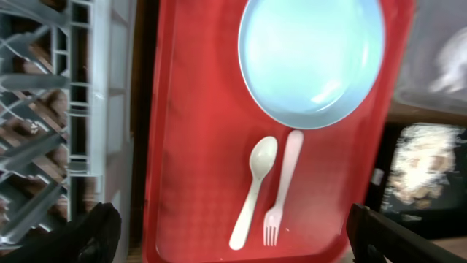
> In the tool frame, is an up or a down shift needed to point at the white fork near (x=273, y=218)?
down
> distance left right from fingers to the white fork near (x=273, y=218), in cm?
right by 5.3 centimeters
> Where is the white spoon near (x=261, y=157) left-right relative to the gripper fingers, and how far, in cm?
right by 3.4 centimeters
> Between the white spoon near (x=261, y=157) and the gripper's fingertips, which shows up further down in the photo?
the gripper's fingertips
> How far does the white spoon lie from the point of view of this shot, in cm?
roughly 28.9 centimeters
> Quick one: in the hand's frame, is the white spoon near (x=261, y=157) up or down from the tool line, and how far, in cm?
down by 8.3 centimeters
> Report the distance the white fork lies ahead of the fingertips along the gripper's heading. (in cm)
roughly 16.3 centimeters
